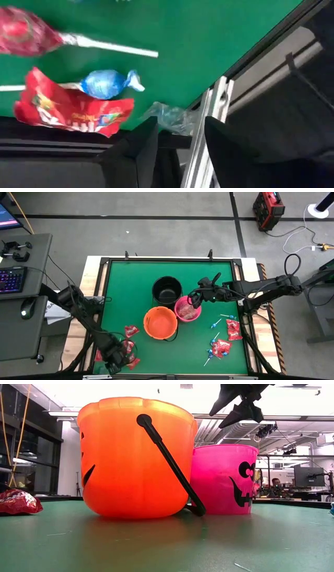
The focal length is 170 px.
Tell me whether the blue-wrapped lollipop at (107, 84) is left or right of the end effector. left
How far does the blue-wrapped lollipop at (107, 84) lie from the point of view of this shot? roughly 11 centimetres
